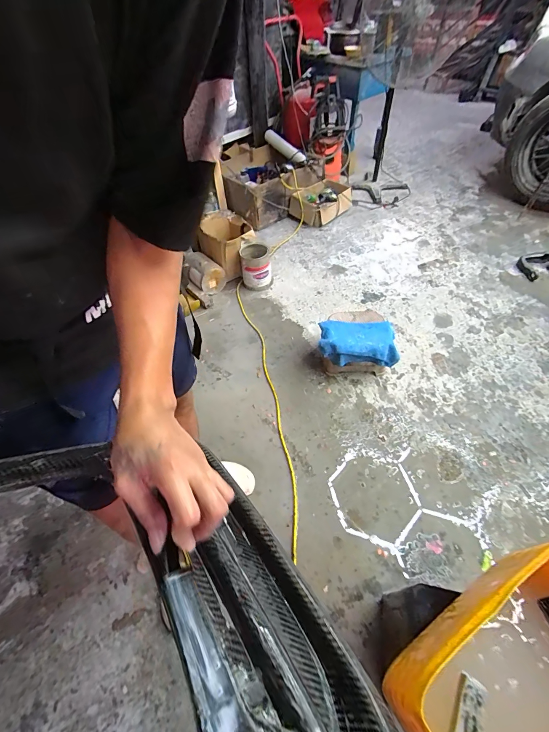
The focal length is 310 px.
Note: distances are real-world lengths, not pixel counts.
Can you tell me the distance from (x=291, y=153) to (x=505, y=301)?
6.025 ft

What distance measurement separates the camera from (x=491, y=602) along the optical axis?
0.50 meters

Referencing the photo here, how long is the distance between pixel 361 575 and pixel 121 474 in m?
0.93

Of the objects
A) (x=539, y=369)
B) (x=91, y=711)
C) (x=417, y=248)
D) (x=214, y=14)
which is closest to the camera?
(x=214, y=14)

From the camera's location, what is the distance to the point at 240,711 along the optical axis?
0.700 feet

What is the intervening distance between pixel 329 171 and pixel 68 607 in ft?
9.71

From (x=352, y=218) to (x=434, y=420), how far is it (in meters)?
1.69

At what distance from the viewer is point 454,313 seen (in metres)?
1.60

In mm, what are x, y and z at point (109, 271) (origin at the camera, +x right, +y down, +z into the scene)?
(-180, -103, 342)

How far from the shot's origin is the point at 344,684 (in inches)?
10.12

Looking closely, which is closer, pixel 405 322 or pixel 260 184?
pixel 405 322

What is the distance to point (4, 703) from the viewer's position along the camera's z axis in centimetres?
79.7

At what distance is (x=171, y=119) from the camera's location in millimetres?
251

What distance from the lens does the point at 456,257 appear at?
195.9cm

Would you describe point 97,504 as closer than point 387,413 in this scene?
Yes

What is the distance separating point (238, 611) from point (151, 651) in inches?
34.25

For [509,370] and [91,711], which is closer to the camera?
[91,711]

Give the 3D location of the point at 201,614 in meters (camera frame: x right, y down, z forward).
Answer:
(-0.059, 0.200, 0.254)

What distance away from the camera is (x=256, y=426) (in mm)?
1264

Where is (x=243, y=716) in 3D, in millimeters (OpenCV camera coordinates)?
(-21, 236, 212)

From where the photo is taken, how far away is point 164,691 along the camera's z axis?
2.643ft

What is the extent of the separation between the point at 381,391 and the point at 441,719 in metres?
0.98

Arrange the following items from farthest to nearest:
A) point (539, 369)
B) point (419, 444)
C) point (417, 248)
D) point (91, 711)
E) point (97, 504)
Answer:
point (417, 248), point (539, 369), point (419, 444), point (91, 711), point (97, 504)
